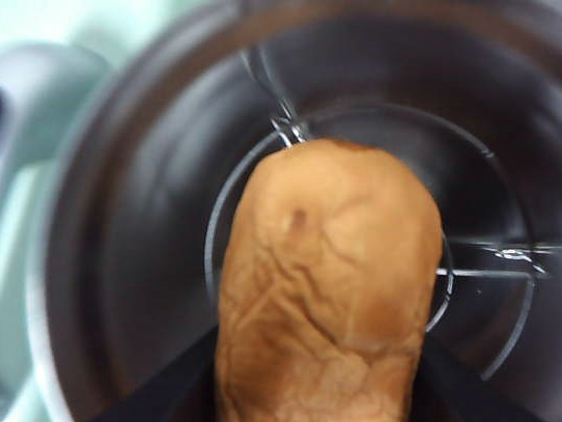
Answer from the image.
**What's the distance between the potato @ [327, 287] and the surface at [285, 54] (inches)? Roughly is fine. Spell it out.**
Three inches.

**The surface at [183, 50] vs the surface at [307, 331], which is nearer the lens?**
The surface at [307, 331].

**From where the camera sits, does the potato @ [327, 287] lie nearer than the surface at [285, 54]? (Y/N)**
Y.

